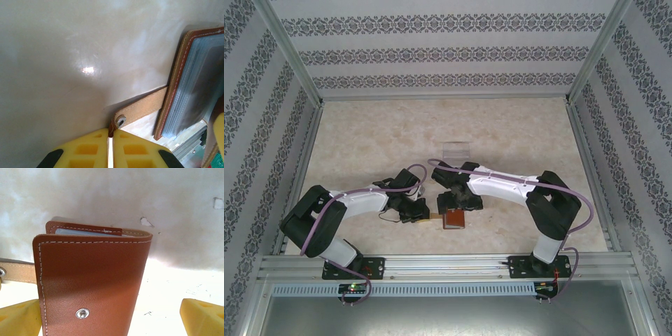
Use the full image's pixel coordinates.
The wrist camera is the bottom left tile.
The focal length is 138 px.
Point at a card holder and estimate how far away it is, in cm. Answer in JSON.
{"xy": [95, 283], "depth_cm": 8.2}
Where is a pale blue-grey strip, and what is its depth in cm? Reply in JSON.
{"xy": [80, 231], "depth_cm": 10.2}
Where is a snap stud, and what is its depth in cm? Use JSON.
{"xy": [82, 313], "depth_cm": 8.9}
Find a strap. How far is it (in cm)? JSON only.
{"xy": [17, 271], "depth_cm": 12.4}
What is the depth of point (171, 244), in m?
0.109
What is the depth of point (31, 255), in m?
0.119
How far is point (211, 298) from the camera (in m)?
0.129
